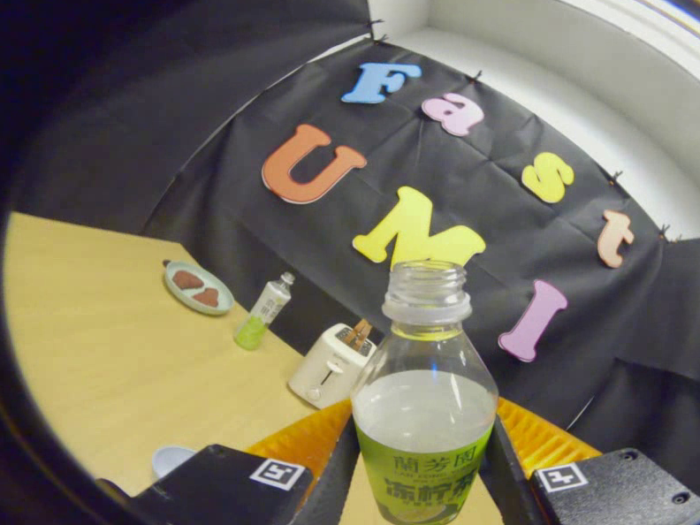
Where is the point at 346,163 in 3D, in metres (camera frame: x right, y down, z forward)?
(-0.028, -0.374, 0.893)

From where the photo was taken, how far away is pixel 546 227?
80.5cm

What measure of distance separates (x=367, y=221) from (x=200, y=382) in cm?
66.4

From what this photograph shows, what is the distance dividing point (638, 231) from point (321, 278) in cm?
131.8

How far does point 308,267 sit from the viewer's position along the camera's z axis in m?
0.83

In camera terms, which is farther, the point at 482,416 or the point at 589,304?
the point at 589,304

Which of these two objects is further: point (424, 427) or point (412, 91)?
point (412, 91)

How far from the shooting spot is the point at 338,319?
0.80m

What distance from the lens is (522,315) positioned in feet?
2.47

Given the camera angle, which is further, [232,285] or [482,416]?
[232,285]

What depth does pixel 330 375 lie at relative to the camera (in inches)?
19.44

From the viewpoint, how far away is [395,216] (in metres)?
0.85

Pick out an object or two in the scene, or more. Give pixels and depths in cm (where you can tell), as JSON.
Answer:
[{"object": "ribbed orange coaster", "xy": [549, 443], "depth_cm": 6.1}, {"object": "pale cup", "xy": [171, 460]}, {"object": "wooden table", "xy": [110, 368]}, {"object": "white toaster", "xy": [330, 369], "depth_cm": 49.4}, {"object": "plate", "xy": [198, 289], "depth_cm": 60.9}, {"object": "clear bottle", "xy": [426, 403]}]

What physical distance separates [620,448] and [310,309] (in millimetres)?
1106

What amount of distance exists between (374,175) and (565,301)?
0.81 m

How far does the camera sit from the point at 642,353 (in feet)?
1.74

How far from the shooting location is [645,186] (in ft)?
2.53

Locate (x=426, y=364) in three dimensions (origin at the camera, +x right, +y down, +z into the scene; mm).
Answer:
(25, 40, 90)
